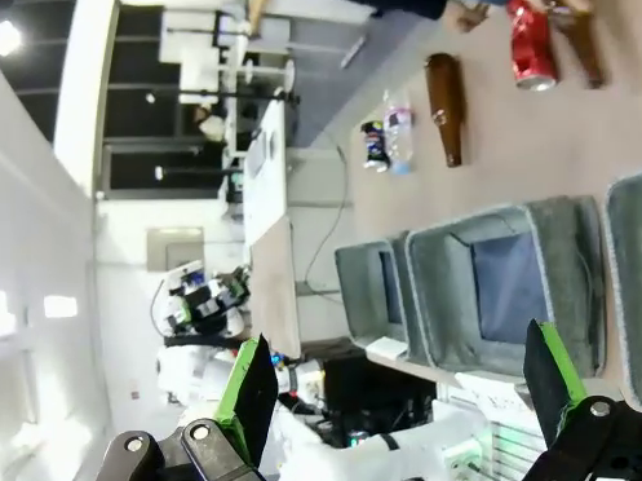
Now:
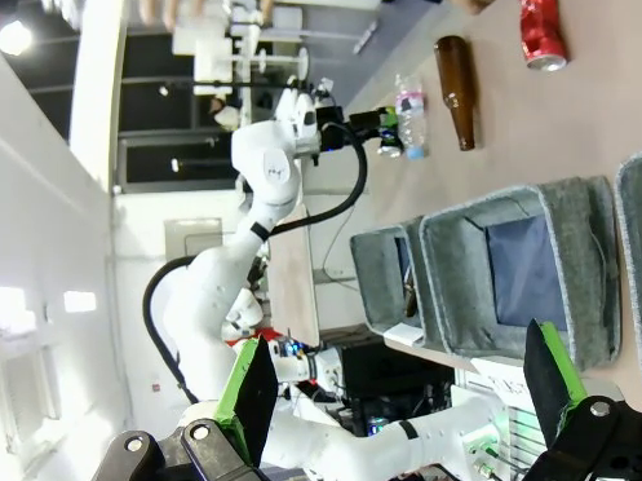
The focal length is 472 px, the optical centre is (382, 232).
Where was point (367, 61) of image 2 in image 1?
[354, 75]
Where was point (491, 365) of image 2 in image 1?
[475, 379]
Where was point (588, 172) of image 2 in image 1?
[574, 192]
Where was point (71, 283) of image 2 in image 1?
[52, 288]
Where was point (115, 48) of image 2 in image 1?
[103, 53]
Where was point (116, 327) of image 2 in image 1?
[96, 334]
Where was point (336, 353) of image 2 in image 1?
[317, 365]
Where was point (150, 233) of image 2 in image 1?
[132, 240]
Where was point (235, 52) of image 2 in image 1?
[222, 62]
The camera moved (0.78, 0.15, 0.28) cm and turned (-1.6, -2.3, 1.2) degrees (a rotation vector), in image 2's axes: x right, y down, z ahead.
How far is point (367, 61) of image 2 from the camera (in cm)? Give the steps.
Same point in image 1: (354, 75)
Lens distortion: too large to triangulate
Depth: about 340.9 cm
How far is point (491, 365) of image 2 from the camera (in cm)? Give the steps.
Same point in image 1: (475, 379)
Lens distortion: too large to triangulate
Depth: about 61.0 cm
